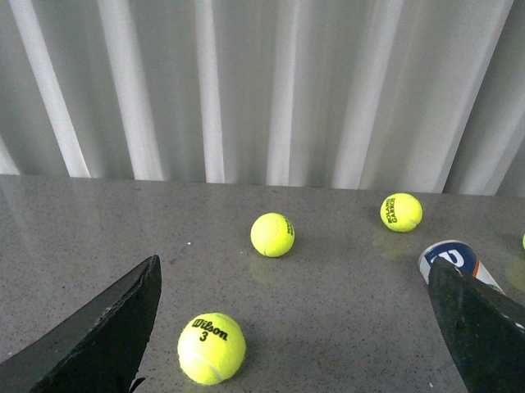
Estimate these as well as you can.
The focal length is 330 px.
> How far do you have to raise or lower the gripper, in its own frame, to point straight at the Wilson ball at (212,344)? Round it. Say it as you would aloud.
down by eight inches
> What's the fingertip-to-target distance if the target is the can? Round it. Say it as you would aloud.
fourteen inches
> Tell me whether the jaws would still fall short of the Wilson ball at (212,344) once pushed 10 inches along their axis. (Y/N)
N
> Based on this wrist cam shot, is the Wilson ball at (212,344) left of where the TCP is now? (Y/N)
Y
